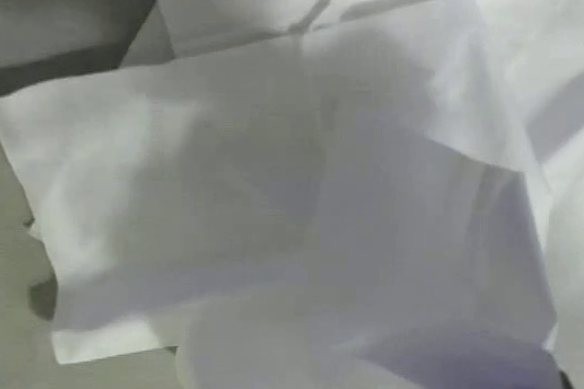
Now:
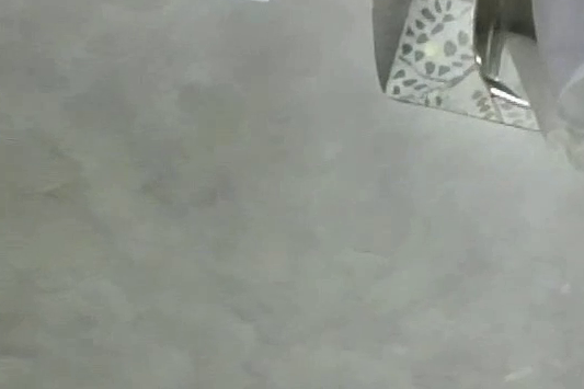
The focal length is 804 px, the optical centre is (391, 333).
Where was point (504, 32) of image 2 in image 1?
out of view
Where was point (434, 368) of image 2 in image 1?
out of view
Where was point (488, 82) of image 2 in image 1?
out of view
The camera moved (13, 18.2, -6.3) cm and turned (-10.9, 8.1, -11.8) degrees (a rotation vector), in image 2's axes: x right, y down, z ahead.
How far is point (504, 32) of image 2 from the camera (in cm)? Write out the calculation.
Same point in image 1: out of view, so can't triangulate
Estimated depth ≈ 30.1 cm
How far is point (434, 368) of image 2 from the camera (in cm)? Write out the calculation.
Same point in image 1: out of view, so can't triangulate
Estimated depth ≈ 62.1 cm
